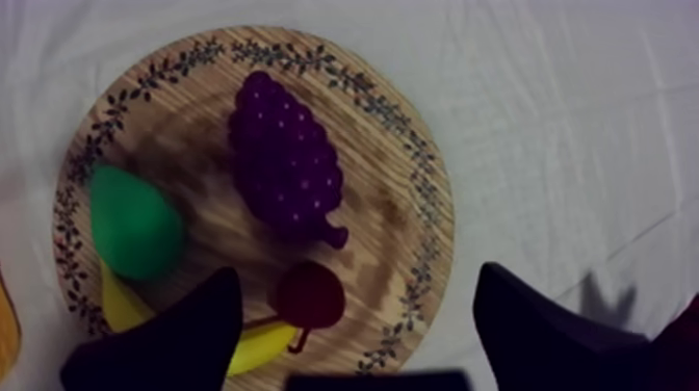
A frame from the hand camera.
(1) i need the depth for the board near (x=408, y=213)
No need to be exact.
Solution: The camera is separated from the board near (x=408, y=213) by 32 cm.
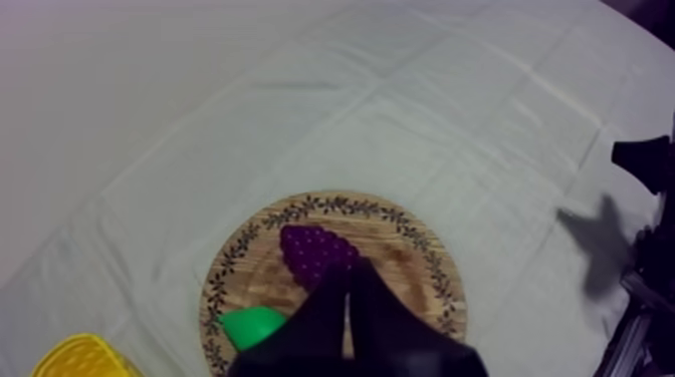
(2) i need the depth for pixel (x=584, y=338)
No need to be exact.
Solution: The camera is separated from pixel (x=584, y=338) by 41 cm.
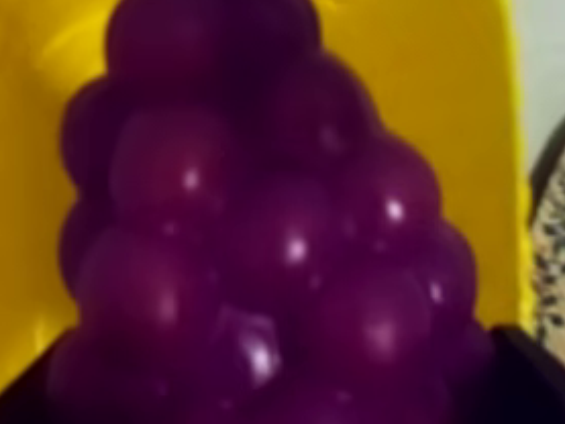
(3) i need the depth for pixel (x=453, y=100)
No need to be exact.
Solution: The camera is separated from pixel (x=453, y=100) by 25 cm.
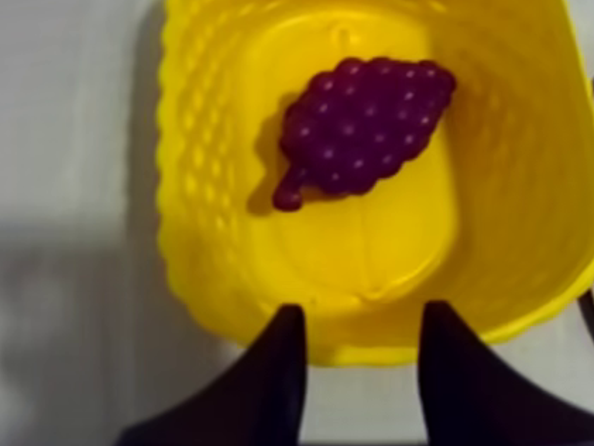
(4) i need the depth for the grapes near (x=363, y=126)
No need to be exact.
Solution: The camera is separated from the grapes near (x=363, y=126) by 28 cm.
